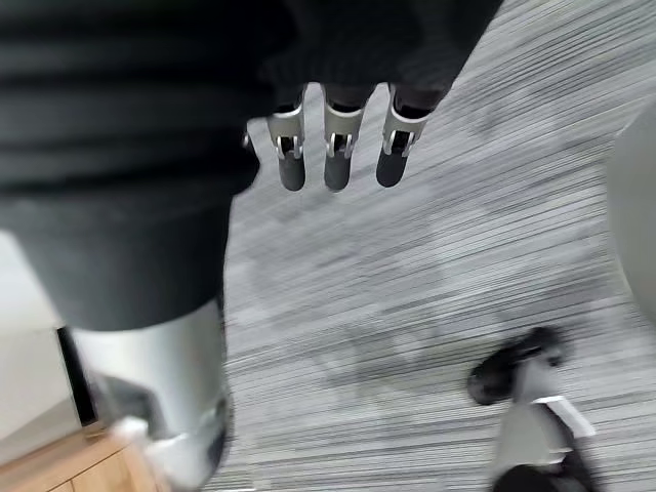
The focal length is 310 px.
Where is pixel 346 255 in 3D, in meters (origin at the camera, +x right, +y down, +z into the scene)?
(0.055, -0.005, 0.627)

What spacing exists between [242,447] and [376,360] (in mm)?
438

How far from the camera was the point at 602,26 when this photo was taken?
45.1 centimetres

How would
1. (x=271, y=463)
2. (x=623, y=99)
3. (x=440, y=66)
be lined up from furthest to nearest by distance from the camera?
(x=271, y=463) → (x=623, y=99) → (x=440, y=66)

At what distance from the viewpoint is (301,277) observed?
0.670 m

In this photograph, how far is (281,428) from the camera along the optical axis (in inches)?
28.55

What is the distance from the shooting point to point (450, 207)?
55.0 centimetres

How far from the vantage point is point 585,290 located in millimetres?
492

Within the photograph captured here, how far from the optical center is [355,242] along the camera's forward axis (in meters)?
0.619

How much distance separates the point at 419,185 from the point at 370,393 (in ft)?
1.390

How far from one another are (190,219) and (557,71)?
2.110ft

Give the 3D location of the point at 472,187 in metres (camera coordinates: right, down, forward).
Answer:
(0.263, -0.123, 0.535)

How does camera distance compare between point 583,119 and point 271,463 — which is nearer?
point 583,119

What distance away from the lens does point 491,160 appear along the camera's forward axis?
1.712 ft

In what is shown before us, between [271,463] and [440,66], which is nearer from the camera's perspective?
[440,66]

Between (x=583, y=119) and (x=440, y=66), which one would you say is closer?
(x=440, y=66)

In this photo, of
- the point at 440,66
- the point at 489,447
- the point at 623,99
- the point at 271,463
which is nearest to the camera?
the point at 440,66

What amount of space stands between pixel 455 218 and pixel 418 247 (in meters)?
0.080

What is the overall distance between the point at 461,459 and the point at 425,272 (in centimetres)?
35.9

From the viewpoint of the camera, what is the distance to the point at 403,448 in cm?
61.7

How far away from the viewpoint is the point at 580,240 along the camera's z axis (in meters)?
0.490

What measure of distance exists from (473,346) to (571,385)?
15.8 centimetres

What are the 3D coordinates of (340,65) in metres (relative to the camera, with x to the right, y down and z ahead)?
(0.004, -0.040, 0.064)
